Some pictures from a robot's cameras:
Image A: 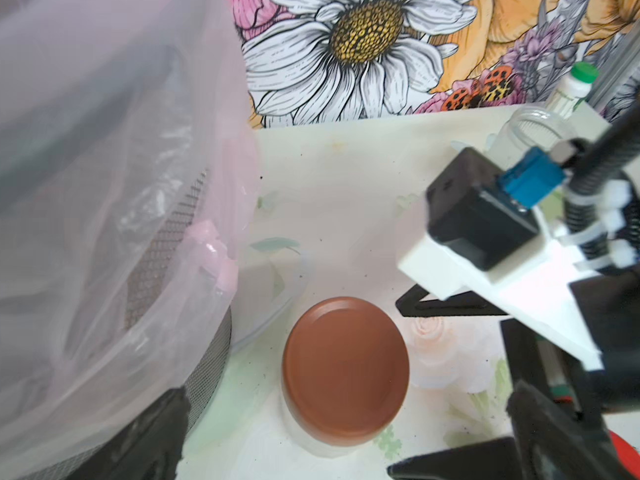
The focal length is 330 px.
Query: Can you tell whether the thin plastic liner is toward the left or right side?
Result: Left.
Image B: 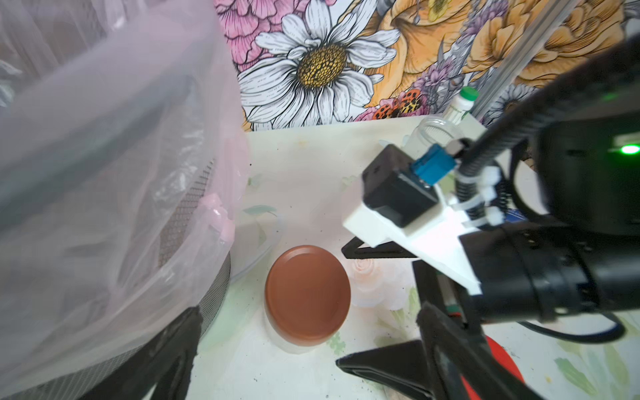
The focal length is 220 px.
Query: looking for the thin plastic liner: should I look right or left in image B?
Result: Left.
